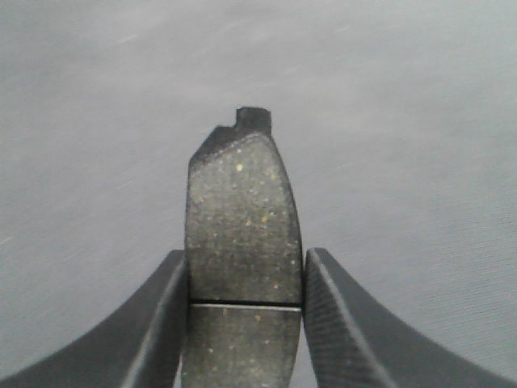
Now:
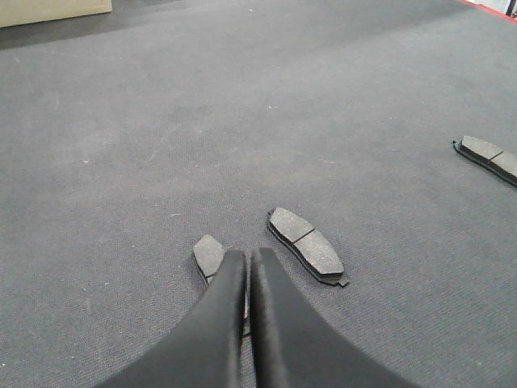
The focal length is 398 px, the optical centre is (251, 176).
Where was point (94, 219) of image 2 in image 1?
[123, 109]
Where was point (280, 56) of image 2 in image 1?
out of view
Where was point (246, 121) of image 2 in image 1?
[313, 39]
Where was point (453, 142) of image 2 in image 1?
out of view
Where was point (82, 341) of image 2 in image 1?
[88, 238]
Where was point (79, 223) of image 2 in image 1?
[107, 109]
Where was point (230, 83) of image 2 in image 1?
out of view
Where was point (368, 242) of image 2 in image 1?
[410, 219]
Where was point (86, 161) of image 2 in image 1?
[128, 38]
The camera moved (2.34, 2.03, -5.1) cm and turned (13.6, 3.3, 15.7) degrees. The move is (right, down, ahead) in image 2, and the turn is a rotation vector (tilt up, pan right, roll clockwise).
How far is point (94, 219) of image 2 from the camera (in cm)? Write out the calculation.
Same point in image 1: (123, 109)
Lens distortion: small
Without the rotation = (123, 109) rotated by (-13.6, -3.3, -15.7) degrees = (97, 244)
Disparity in y = 244 - 219 = 25 px
Pixels from centre = 244 - 176 = 68 px
Depth = (focal length * move down - pixels from centre * move ahead) / disparity = (398 * 2.03 - 68 * (-5.1)) / 25 = (807.94 - (-346.8)) / 25 = 1154.74 / 25 = 46.2 cm
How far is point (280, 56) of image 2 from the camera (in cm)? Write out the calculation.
Same point in image 1: out of view, so can't triangulate
Depth by eye: about 75.8 cm
